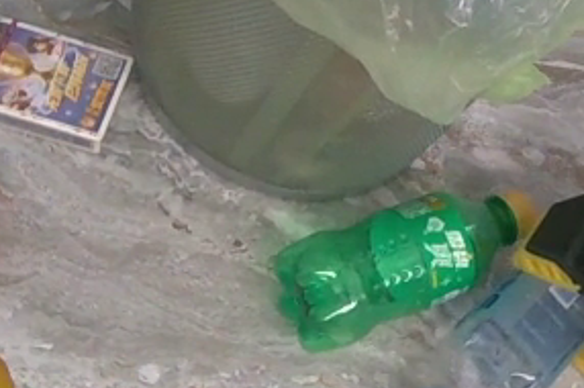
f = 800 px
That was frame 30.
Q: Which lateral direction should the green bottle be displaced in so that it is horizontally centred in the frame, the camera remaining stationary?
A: Left.
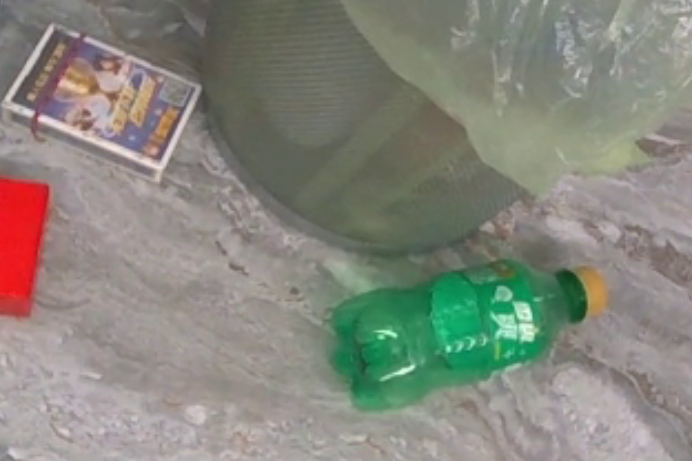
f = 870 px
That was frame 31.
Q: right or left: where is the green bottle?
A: Right.
